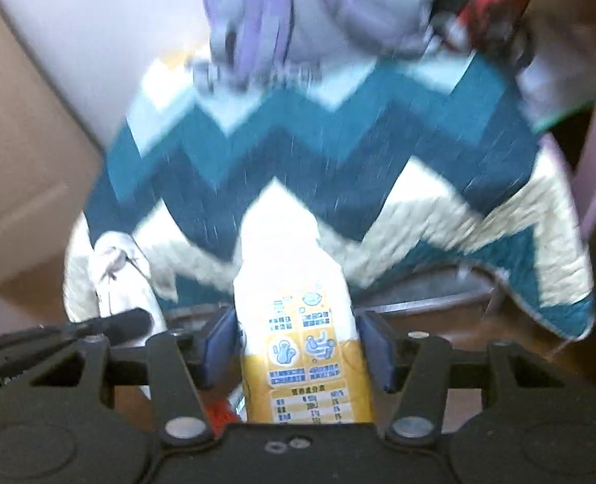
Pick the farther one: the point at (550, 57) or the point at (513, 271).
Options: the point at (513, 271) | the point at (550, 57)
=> the point at (550, 57)
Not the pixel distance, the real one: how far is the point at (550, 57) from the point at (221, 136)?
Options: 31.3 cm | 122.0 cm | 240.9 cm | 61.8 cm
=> 61.8 cm
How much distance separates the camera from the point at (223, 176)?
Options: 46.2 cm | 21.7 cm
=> 46.2 cm
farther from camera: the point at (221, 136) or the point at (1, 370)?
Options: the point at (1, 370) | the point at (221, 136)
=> the point at (221, 136)
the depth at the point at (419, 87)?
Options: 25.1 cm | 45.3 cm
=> 45.3 cm
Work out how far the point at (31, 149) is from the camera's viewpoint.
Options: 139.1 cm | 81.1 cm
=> 81.1 cm
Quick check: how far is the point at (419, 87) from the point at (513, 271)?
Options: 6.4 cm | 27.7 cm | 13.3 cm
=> 27.7 cm
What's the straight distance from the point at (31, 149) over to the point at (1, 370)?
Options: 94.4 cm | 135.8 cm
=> 94.4 cm
